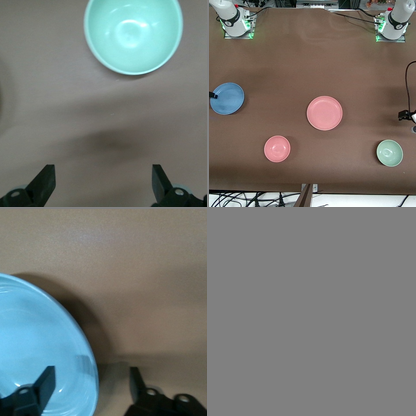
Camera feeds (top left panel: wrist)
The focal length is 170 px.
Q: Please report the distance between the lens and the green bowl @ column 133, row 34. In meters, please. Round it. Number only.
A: 0.27
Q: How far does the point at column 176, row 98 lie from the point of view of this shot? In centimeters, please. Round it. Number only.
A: 29
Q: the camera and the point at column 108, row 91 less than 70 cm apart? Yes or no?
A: yes
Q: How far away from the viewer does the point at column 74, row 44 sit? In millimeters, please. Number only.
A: 287
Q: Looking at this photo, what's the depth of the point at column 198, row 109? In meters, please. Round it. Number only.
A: 0.29
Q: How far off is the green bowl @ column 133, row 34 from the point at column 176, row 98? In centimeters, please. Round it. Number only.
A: 13
